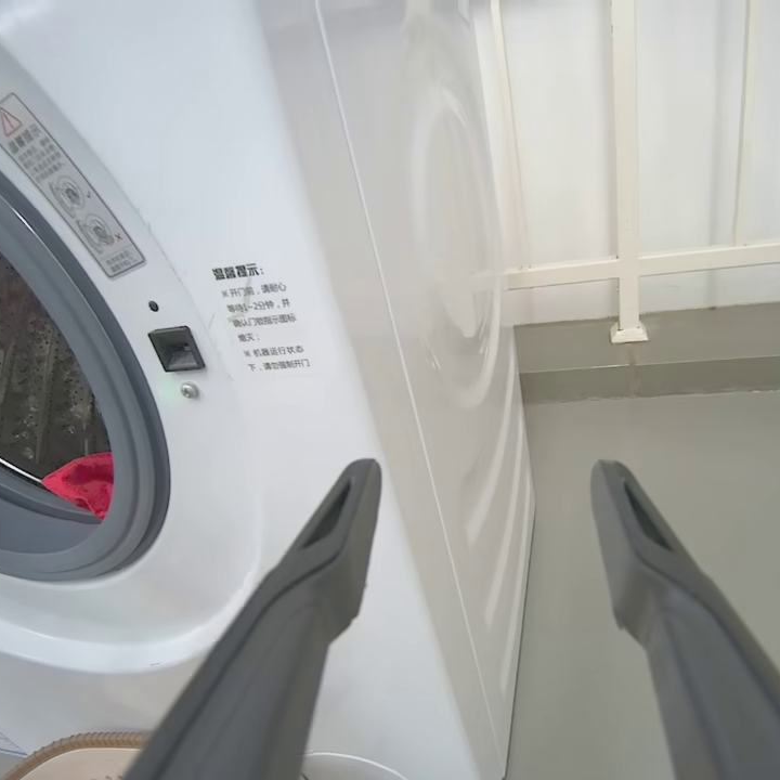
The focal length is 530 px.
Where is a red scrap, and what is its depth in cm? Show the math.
Pixel: (85, 481)
Opposite edges: (71, 502), (98, 453)
Size in pixels = sqrt((98 - 71)^2 + (502 - 453)^2) = 56 px
Actual size: about 3.9 cm
Depth = focal length * actual size / size in pixels = 530 * 3.9 / 56 = 36.9 cm
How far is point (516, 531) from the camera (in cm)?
62.6
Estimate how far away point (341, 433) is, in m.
0.247
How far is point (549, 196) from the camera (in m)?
1.133
